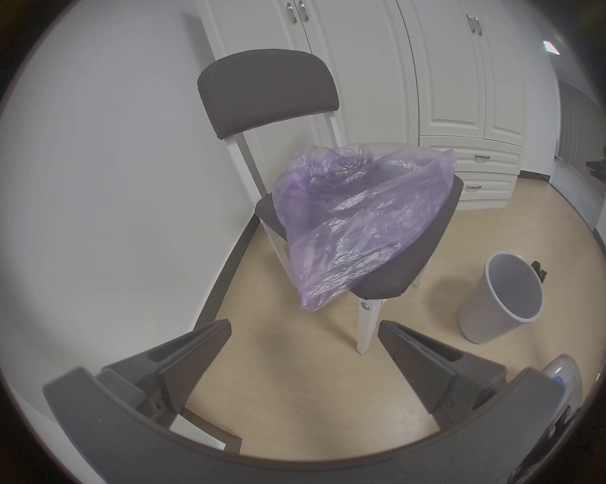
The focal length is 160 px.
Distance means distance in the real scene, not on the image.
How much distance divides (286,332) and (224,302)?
0.364 m

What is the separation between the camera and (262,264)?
0.862m

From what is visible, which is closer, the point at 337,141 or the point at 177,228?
the point at 337,141

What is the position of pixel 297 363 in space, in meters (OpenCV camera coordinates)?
(-0.019, 0.402, 0.468)

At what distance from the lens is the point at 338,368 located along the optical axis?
42.7cm

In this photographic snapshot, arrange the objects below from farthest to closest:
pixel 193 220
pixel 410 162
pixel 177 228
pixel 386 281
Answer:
pixel 193 220
pixel 177 228
pixel 410 162
pixel 386 281

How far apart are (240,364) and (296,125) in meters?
0.993

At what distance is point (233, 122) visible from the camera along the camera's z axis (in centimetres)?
28.6

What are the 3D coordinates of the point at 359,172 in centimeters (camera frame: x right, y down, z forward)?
(11.6, -14.3, 30.6)

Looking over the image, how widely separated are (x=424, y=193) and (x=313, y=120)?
633mm

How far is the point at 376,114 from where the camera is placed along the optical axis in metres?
0.534

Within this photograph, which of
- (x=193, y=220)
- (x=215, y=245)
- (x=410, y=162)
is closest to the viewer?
(x=410, y=162)

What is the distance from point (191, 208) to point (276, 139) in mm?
489

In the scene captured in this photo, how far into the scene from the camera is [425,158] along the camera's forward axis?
10.33 inches

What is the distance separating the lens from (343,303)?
1.930ft

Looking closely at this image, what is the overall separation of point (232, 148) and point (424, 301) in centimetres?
76.7

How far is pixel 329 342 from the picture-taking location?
498 millimetres

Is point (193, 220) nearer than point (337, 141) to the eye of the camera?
No

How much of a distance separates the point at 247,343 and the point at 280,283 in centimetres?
29.8

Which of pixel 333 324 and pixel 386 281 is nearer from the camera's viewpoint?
pixel 386 281

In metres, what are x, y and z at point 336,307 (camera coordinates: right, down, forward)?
(0.128, 0.244, 0.586)

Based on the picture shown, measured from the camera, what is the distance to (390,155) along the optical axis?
29.4cm

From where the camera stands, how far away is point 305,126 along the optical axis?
2.027ft
